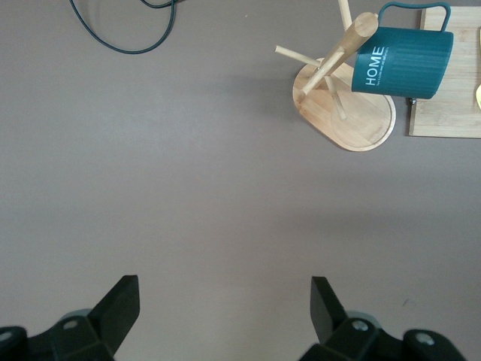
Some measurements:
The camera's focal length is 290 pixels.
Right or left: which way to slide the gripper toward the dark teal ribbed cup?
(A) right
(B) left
(A)
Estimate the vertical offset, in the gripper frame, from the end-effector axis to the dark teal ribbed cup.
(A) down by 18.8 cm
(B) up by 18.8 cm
(B)
